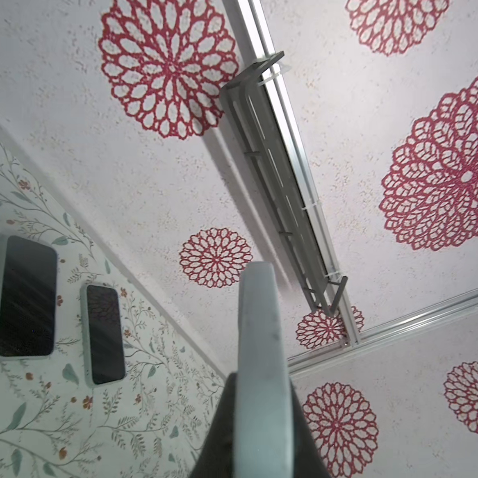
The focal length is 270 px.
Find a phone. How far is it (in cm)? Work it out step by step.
Location: (105, 357)
Edges: (83, 335), (122, 332)
Apparent span = √((122 - 83)² + (335 - 332)²) = 39 px
Actual span ≈ 6.7 cm
Distance = focal length · actual span / apparent span = 270 · 6.7 / 39 = 46.4 cm
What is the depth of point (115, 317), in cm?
49.0
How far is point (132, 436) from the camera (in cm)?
44.4
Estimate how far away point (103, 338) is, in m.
0.450
